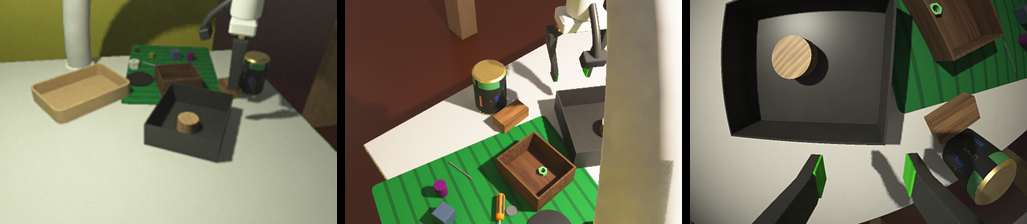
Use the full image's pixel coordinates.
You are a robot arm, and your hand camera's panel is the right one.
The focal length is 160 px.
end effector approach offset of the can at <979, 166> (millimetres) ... 23
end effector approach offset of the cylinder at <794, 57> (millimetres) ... 71
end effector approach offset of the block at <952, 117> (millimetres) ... 81
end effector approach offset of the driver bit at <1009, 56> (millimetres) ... 109
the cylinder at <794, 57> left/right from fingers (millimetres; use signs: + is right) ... -75
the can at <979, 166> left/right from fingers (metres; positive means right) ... 0.136
